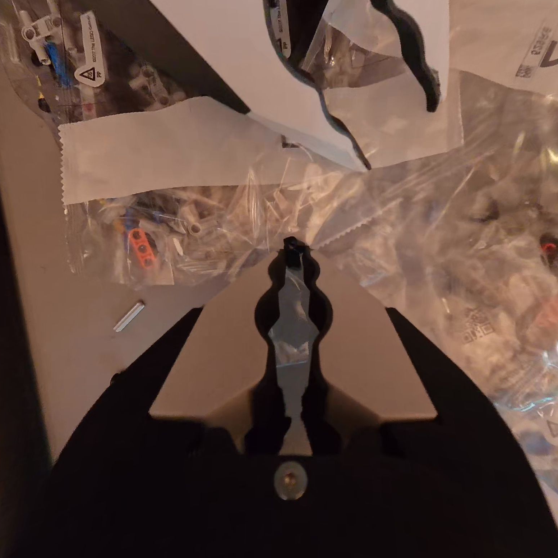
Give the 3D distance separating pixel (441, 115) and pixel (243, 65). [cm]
10.5
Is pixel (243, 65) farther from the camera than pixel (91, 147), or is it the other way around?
pixel (91, 147)
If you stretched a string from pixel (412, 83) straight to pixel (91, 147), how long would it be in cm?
16.1
